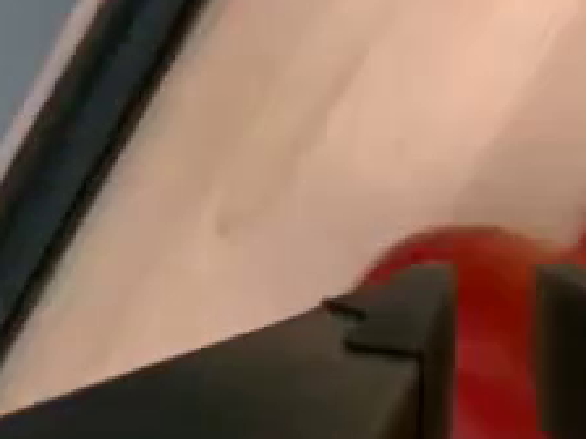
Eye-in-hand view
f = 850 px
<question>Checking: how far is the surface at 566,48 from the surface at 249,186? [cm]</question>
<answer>about 9.8 cm</answer>
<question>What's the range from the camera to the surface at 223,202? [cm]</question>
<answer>about 25.2 cm</answer>
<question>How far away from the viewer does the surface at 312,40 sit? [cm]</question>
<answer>about 24.2 cm</answer>
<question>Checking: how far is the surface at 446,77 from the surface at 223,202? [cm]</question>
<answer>about 7.4 cm</answer>
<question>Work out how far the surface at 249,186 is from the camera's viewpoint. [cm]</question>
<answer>about 24.9 cm</answer>
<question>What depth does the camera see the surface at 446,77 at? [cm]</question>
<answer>about 23.2 cm</answer>
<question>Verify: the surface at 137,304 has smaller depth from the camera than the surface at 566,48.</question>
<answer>no</answer>
